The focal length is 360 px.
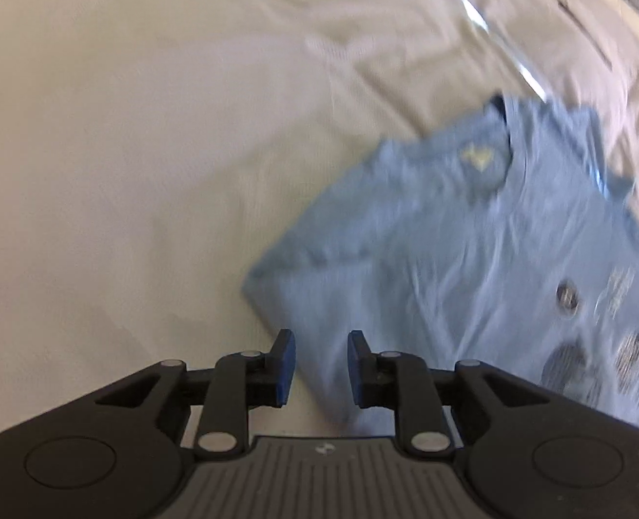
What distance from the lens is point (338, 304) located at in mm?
211

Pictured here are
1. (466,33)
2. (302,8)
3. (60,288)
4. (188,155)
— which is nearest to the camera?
(60,288)

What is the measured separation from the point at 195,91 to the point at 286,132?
78mm

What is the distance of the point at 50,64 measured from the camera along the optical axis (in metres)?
0.211

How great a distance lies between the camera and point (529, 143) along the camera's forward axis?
325mm

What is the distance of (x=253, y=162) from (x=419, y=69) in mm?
217

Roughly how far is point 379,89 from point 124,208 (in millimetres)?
232

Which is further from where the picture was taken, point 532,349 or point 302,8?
point 302,8

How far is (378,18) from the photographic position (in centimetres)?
34.2

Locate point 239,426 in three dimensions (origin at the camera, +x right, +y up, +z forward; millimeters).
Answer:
(-16, -33, 65)

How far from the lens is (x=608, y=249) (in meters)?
0.318

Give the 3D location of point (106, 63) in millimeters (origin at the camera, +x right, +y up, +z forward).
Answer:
(-175, 160, 226)

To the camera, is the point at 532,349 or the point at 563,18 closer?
the point at 532,349

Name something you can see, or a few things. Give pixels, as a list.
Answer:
- clear plastic wrapper (503, 42)

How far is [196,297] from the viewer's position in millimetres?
191

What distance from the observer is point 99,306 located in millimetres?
172

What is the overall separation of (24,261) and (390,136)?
10.94 inches

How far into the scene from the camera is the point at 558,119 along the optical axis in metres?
0.351
